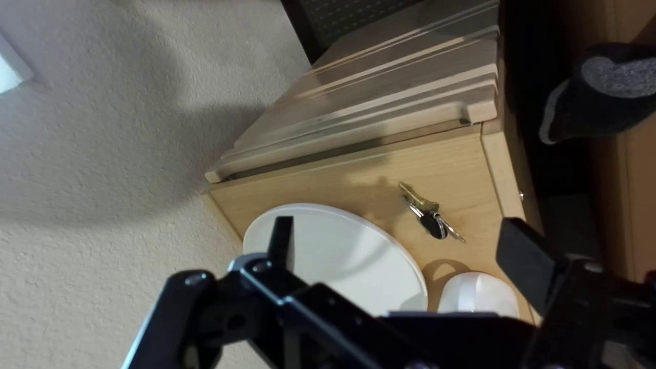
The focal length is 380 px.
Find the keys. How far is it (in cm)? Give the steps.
Position in the image: (431, 215)
Endpoints: (419, 221), (438, 207)
Span in the image = sqrt((438 - 419)^2 + (221 - 207)^2) = 24 px
True span: about 2.6 cm
Depth = focal length * true span / span in the image = 380 * 2.6 / 24 = 41.2 cm
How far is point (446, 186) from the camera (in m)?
0.38
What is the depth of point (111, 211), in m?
0.55
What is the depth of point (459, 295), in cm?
41.1
